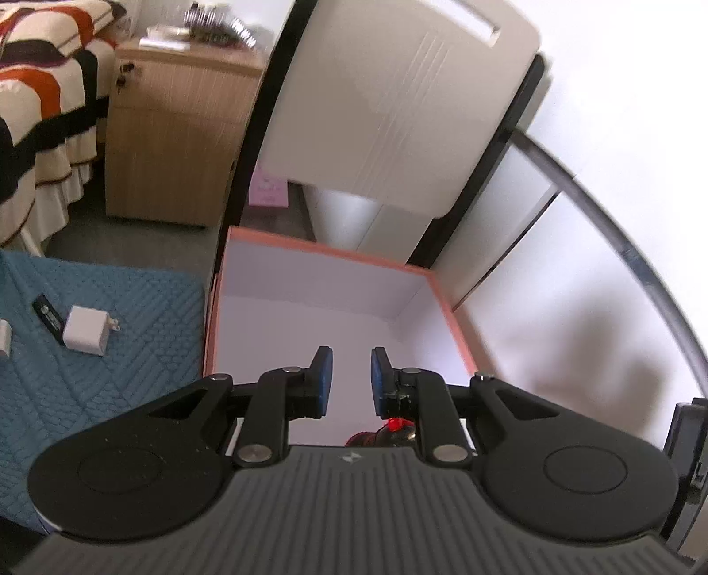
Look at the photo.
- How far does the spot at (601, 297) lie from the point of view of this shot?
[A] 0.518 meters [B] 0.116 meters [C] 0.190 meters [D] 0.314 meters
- [D]
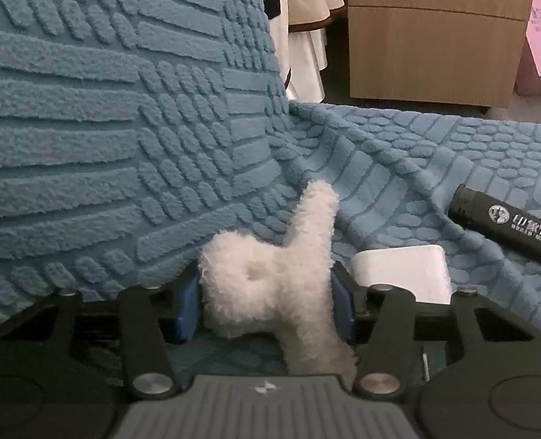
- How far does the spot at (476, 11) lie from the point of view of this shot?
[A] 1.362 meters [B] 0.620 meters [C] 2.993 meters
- [B]
